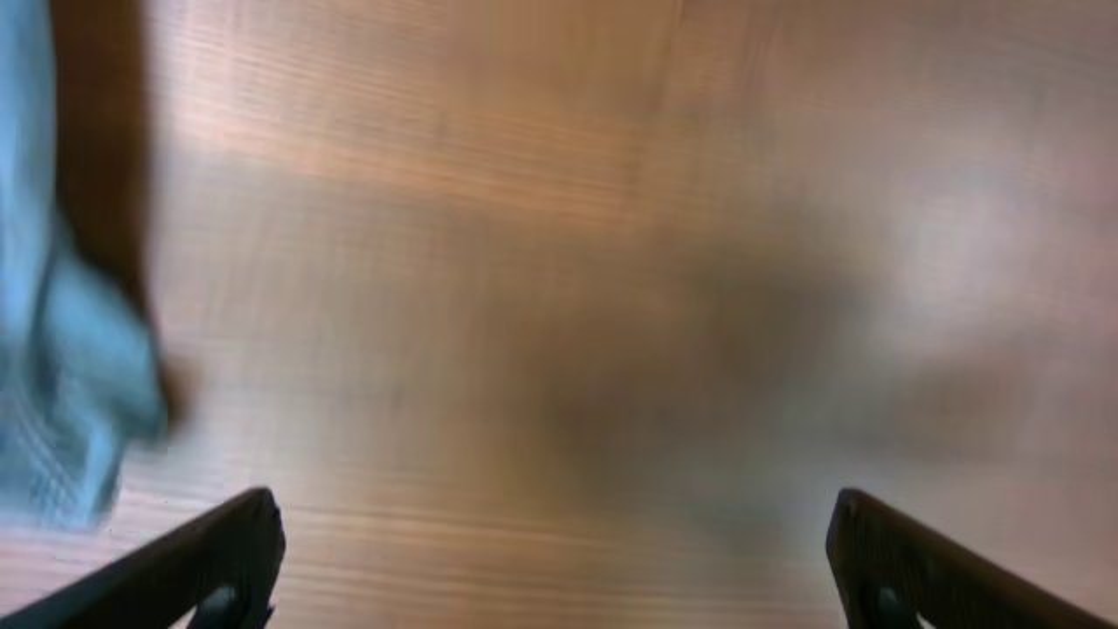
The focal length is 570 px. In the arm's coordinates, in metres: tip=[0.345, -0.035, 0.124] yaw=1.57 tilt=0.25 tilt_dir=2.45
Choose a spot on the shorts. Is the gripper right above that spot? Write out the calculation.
Shorts: at (53, 402)
Going straight down, the gripper lands at: (502, 313)
Error right in the picture ≈ -0.146 m
Error up in the picture ≈ -0.017 m
Picture right, in the arm's axes = (cos(yaw), sin(yaw)) = (cos(1.57), sin(1.57)) = (0.001, 1.000)
Picture up, in the arm's axes = (-sin(yaw), cos(yaw)) = (-1.000, 0.001)
Move = error right × picture right + error up × picture up = -0.146 × (0.001, 1.000) + (-0.017) × (-1.000, 0.001) = (0.017, -0.146) m
New position = tip + move = (0.345, -0.035) + (0.017, -0.146) = (0.362, -0.181) m
Length of the move = √(0.017² + (-0.146)²) = 0.147 m
Lined up (within 0.02 m)? 0.147 ≥ 0.02, so no
